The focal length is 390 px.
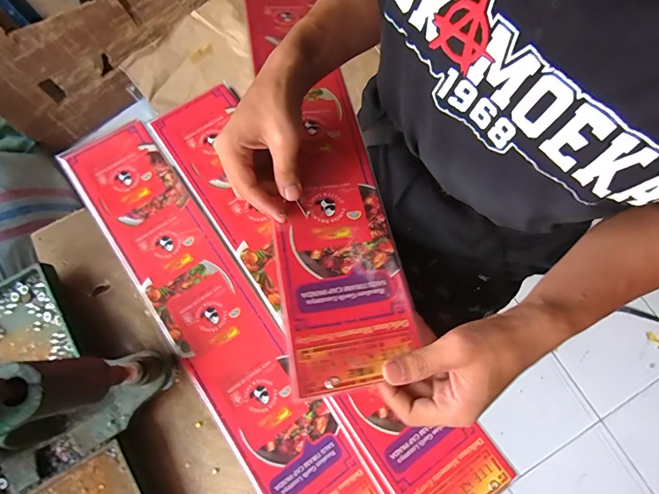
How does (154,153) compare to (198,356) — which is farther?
(154,153)

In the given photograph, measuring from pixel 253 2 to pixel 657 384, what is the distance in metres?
1.41

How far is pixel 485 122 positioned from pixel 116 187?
1.546 ft

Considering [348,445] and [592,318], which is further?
[348,445]

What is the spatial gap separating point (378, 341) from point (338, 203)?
144 mm

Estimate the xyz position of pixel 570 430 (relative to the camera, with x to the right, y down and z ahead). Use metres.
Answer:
(0.697, 0.529, 1.096)

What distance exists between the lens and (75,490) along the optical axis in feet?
1.44

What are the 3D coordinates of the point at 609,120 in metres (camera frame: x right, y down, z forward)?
(0.147, -0.066, 0.199)

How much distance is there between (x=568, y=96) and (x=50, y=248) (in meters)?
0.59

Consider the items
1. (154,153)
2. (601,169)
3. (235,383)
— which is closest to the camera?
(601,169)

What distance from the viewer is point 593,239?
36.0cm

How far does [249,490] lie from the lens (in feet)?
1.43

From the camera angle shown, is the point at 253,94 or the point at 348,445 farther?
the point at 348,445

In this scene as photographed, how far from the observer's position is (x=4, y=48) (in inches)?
45.03

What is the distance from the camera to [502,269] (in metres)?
0.54

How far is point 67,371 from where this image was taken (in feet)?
1.06

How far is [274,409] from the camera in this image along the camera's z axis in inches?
17.71

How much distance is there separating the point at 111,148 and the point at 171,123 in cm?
9.9

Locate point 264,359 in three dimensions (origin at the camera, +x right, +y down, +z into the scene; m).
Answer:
(-0.076, 0.132, 0.465)

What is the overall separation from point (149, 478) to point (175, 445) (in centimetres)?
3.8

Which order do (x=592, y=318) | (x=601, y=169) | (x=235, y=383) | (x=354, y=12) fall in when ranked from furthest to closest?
(x=235, y=383)
(x=354, y=12)
(x=592, y=318)
(x=601, y=169)

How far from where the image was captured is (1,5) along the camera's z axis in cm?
113.1

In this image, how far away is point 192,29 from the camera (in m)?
1.36
